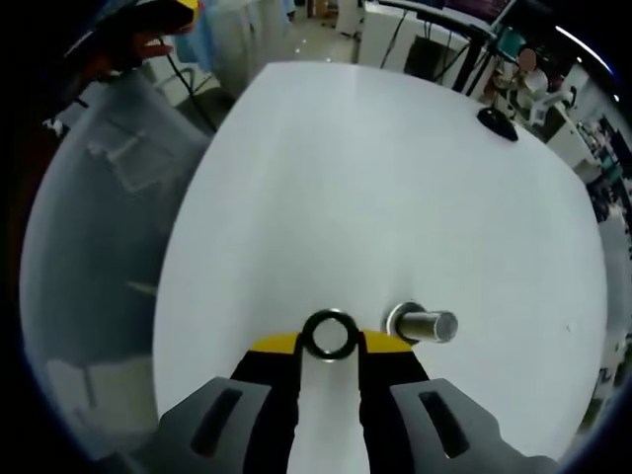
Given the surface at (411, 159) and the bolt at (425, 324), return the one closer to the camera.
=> bolt at (425, 324)
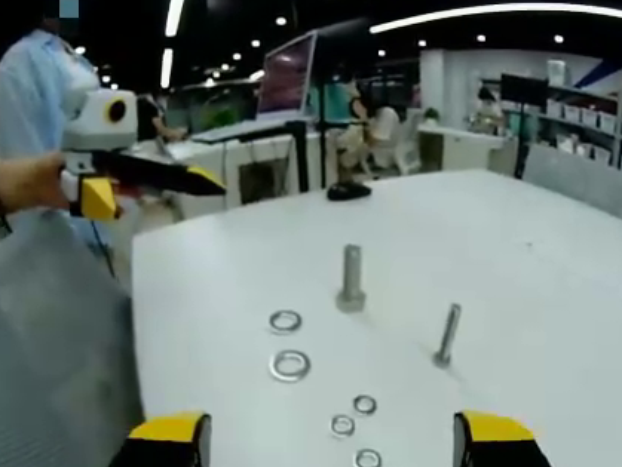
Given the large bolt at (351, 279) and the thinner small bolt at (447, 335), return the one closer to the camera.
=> thinner small bolt
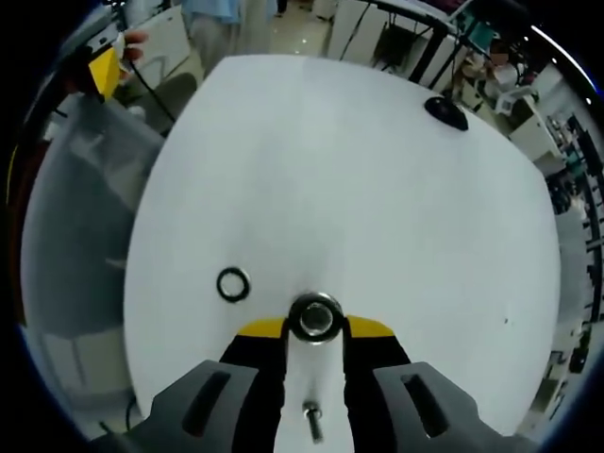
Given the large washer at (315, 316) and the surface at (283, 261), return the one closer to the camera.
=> large washer at (315, 316)
